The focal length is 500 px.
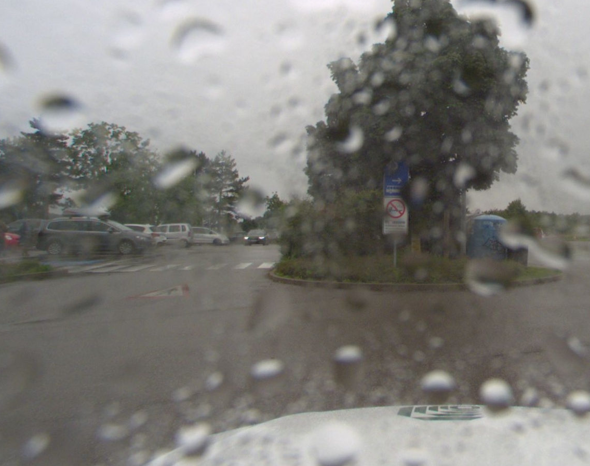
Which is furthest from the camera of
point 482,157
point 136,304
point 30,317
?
point 482,157

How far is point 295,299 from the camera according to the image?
10004 mm

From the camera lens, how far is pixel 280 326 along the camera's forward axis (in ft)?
24.6

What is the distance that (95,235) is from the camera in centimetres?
2644

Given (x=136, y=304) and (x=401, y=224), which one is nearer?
(x=136, y=304)

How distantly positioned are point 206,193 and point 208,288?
61.4 m

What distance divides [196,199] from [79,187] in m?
17.1

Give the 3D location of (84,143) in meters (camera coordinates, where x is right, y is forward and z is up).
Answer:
(-24.35, 70.63, 11.01)

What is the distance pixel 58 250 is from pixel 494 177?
21173 mm

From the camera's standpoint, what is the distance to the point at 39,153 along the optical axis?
6303cm

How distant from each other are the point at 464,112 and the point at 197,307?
6.74m

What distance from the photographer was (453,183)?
38.8ft

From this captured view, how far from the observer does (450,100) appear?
1060cm

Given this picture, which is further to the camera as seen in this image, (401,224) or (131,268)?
(131,268)

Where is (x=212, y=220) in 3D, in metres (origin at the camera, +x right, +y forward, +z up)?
(-9.62, 70.06, 1.70)

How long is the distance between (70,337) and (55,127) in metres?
61.8

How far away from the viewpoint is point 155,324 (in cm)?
831

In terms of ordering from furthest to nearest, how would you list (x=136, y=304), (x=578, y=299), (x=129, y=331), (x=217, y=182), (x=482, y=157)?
1. (x=217, y=182)
2. (x=482, y=157)
3. (x=136, y=304)
4. (x=578, y=299)
5. (x=129, y=331)

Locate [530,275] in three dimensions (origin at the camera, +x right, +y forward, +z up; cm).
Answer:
(578, 1148, -107)

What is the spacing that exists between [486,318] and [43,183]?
6384cm

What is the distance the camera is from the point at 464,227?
15.6m

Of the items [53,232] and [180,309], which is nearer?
[180,309]

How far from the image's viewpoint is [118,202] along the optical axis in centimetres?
6324
